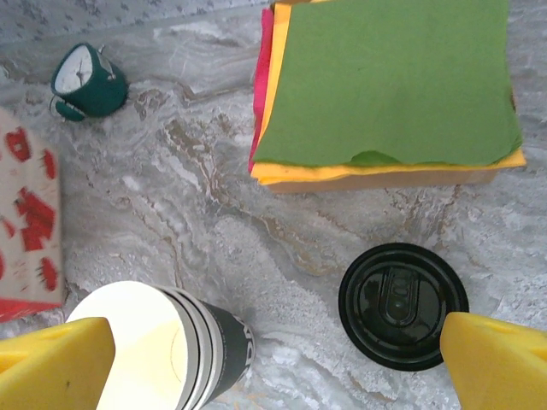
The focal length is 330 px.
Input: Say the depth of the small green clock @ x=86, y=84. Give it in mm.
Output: 417 millimetres
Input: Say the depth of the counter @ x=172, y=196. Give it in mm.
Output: 387 millimetres
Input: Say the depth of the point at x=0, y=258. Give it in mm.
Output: 316 millimetres
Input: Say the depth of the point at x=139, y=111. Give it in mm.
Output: 451 millimetres
